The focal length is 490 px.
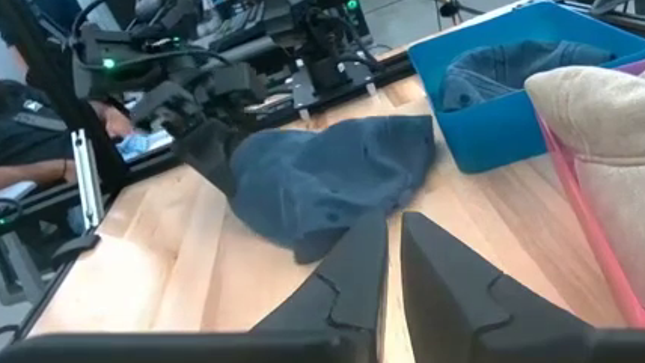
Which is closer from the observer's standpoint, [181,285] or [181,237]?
[181,285]

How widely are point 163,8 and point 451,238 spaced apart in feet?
1.732

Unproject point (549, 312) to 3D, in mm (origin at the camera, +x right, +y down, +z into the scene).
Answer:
(30, 17, 63)

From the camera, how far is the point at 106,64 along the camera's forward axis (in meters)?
0.501

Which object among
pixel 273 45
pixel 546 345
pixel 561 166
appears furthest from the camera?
pixel 273 45

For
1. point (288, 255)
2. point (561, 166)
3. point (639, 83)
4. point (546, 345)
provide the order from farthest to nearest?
point (288, 255) > point (561, 166) > point (639, 83) > point (546, 345)

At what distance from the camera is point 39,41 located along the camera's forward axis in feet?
2.221

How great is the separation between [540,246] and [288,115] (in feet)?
1.570

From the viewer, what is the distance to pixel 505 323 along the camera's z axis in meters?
0.061

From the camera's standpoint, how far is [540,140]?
1.340 feet

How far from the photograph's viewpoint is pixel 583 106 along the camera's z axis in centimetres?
26.2

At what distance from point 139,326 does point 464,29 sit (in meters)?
0.489

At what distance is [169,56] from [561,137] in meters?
0.418

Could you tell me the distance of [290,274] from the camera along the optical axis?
42.1 centimetres

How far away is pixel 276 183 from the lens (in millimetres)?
491

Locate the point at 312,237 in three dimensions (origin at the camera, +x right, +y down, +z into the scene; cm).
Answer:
(-0.8, 4.8, 43.5)

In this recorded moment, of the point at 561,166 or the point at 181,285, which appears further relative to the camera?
the point at 181,285

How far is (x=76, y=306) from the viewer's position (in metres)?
0.515

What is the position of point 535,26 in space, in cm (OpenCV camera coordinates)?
(26.8, -19.5, 58.6)

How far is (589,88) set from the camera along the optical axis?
0.263 meters

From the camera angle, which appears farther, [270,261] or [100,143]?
[100,143]

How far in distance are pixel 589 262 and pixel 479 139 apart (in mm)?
143

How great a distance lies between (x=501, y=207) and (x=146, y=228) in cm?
43.0
